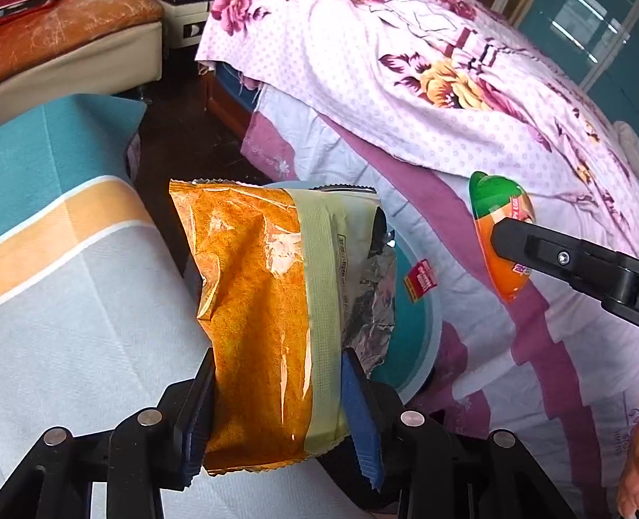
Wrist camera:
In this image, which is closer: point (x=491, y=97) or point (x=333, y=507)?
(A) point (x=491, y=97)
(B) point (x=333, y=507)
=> B
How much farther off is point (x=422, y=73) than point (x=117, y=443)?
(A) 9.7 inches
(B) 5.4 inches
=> A
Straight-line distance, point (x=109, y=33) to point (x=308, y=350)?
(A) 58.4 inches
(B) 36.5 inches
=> B
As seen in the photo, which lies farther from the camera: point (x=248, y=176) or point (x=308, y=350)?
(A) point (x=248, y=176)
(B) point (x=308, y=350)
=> A
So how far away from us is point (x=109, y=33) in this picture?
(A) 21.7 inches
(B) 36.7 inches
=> A
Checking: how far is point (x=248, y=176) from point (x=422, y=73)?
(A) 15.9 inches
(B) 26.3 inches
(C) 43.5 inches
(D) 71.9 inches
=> B
